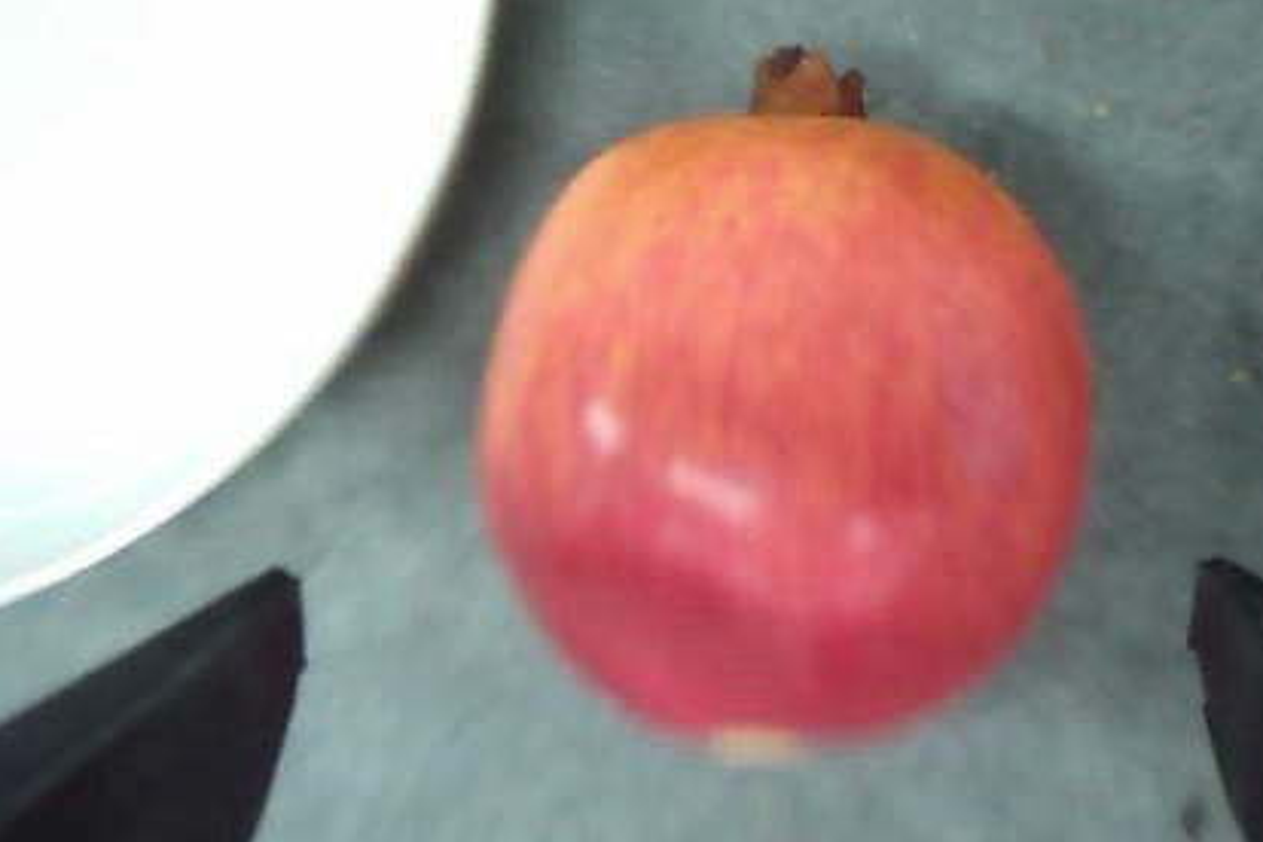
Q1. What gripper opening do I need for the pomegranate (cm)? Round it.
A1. 7 centimetres

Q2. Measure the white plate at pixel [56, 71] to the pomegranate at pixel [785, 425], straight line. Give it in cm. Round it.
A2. 17 centimetres

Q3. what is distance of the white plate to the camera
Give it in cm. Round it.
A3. 25 centimetres

